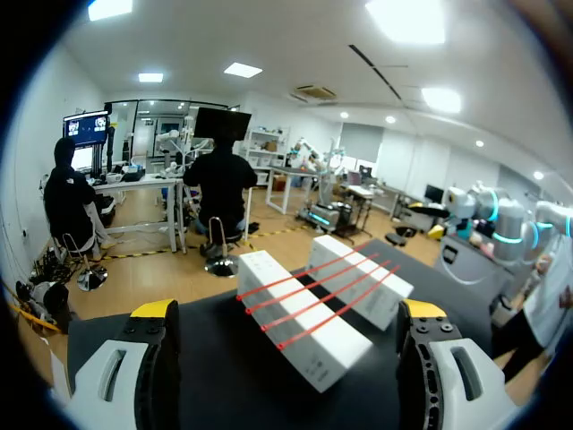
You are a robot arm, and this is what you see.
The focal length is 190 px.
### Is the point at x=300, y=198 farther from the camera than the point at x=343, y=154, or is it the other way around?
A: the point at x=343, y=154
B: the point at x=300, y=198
B: the point at x=300, y=198

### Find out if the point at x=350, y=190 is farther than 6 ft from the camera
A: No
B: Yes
B: Yes

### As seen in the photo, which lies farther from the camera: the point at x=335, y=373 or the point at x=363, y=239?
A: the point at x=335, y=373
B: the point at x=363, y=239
B: the point at x=363, y=239

